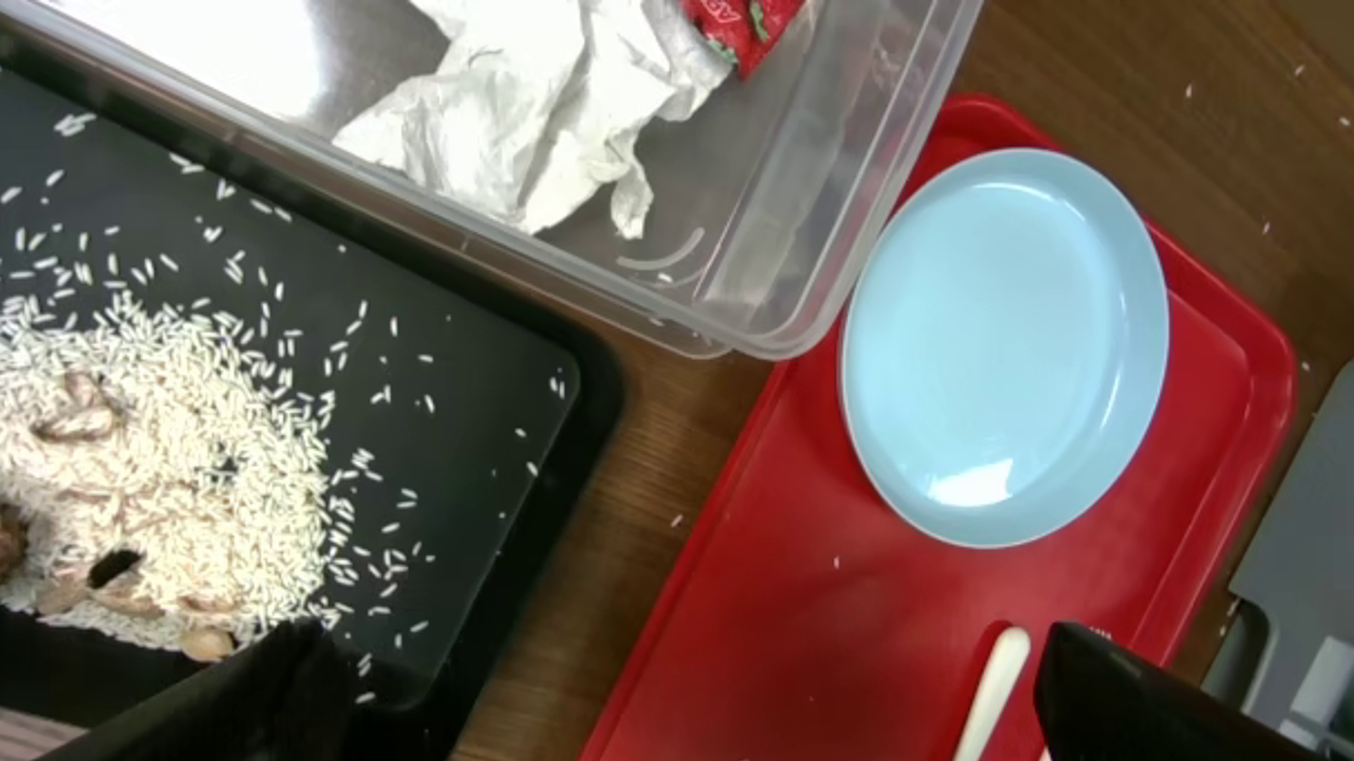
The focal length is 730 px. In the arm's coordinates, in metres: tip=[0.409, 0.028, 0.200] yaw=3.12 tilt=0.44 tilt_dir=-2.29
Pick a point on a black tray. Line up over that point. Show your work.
Black tray: at (525, 378)
Going straight down, the gripper lands at: (540, 424)
Offset right in the image ≈ -0.006 m
Offset up in the image ≈ 0.019 m
Image right, in the arm's axes = (cos(yaw), sin(yaw)) = (cos(3.12), sin(3.12)) = (-1.000, 0.022)
Image up, in the arm's axes = (-sin(yaw), cos(yaw)) = (-0.022, -1.000)
Move = offset right × image right + offset up × image up = -0.006 × (-1.000, 0.022) + 0.019 × (-0.022, -1.000) = (0.006, -0.019) m
Goal = tip + move = (0.409, 0.028) + (0.006, -0.019) = (0.415, 0.009) m
Length of the move = √(0.006² + (-0.019)²) = 0.01992 m
Lined up before the move (within 0.02 m)? 0.01992 < 0.02, so yes
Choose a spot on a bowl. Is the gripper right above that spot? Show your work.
Bowl: at (1007, 326)
Going straight down, the gripper lands at: (540, 424)
Offset right in the image ≈ 0.224 m
Offset up in the image ≈ 0.041 m
Image right, in the arm's axes = (cos(yaw), sin(yaw)) = (cos(3.12), sin(3.12)) = (-1.000, 0.022)
Image up, in the arm's axes = (-sin(yaw), cos(yaw)) = (-0.022, -1.000)
Move = offset right × image right + offset up × image up = 0.224 × (-1.000, 0.022) + 0.041 × (-0.022, -1.000) = (-0.225, -0.036) m
Goal = tip + move = (0.409, 0.028) + (-0.225, -0.036) = (0.184, -0.008) m
Length of the move = √((-0.225)² + (-0.036)²) = 0.228 m
Lined up (within 0.02 m)? 0.228 ≥ 0.02, so no
